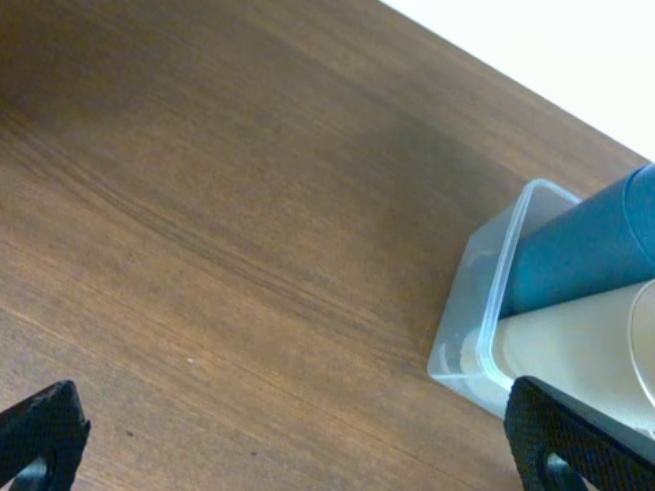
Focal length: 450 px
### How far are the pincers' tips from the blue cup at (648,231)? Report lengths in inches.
10.9

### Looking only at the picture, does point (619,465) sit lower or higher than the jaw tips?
lower

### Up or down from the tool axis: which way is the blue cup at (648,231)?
down

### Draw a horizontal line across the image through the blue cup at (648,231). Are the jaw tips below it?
yes

